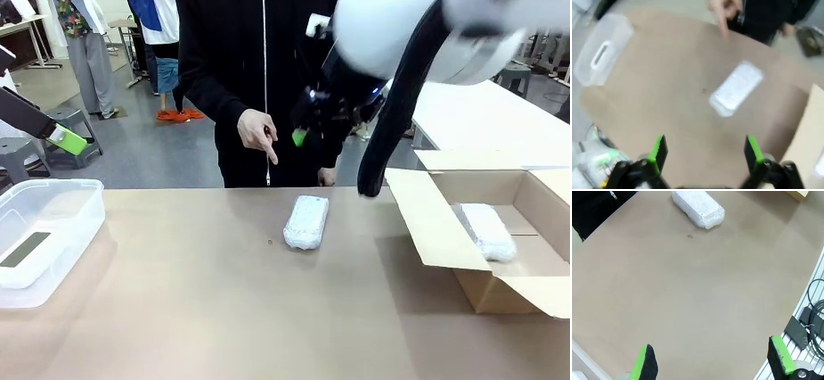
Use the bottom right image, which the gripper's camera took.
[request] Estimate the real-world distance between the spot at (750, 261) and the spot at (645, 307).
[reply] 0.307 meters
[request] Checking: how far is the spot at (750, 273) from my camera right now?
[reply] 0.552 meters
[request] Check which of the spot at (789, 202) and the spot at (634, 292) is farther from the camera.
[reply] the spot at (789, 202)
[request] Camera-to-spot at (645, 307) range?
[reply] 0.498 meters
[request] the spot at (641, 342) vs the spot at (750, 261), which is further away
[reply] the spot at (750, 261)
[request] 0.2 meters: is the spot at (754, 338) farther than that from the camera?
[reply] yes
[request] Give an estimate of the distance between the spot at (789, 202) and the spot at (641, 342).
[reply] 0.661 meters
